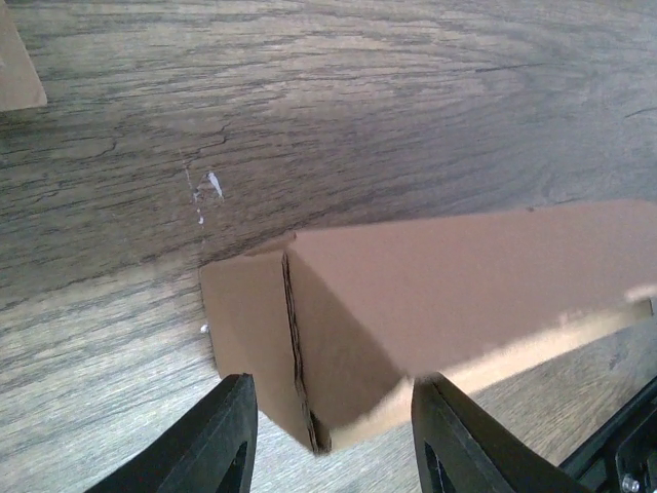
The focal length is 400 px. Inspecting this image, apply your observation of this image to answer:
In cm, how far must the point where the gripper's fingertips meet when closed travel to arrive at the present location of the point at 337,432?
1.5

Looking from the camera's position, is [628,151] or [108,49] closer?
[108,49]

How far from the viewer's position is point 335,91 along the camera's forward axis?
210 mm

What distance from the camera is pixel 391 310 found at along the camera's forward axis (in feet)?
0.331

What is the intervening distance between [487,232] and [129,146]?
14.5 centimetres

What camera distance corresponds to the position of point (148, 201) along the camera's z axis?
6.53 inches

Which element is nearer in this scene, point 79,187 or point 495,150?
point 79,187

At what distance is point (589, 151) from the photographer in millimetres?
329

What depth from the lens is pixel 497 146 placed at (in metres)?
0.272

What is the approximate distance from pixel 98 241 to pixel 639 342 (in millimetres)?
445

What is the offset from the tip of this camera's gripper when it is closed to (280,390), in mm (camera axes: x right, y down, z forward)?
(-17, 9, 29)

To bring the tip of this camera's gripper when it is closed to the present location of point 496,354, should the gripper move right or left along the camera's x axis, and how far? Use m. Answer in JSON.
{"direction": "right", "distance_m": 0.038}

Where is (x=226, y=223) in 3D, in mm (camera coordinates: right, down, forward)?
(-48, -12, 182)

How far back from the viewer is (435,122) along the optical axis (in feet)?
0.803

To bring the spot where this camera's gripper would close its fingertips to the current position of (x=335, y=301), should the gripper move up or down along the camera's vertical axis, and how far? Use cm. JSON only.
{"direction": "up", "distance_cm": 2.2}

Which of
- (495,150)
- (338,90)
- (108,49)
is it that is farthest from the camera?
(495,150)

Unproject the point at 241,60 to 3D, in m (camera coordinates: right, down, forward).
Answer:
(-0.042, -0.088, 0.185)

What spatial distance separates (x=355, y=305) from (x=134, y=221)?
0.111 m

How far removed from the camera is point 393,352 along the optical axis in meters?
0.088

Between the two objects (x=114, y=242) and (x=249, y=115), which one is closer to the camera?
(x=114, y=242)

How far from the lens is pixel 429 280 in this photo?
4.57 inches

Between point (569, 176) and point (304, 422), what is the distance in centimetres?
29.9

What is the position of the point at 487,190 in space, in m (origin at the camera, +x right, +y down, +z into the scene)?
(0.103, -0.040, 0.267)

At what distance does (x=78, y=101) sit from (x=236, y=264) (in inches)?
3.58

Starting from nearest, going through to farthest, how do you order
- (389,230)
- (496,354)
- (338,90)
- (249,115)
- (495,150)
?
(496,354)
(389,230)
(249,115)
(338,90)
(495,150)

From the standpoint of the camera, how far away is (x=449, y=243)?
0.138m

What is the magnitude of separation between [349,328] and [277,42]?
157 mm
